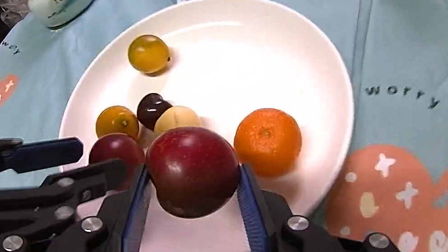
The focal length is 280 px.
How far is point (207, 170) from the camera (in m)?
0.104
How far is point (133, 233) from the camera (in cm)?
8.2
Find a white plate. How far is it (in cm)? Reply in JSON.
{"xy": [242, 53], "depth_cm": 25.9}
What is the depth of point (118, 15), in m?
0.380
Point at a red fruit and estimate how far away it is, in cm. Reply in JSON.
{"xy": [192, 165], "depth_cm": 10.3}
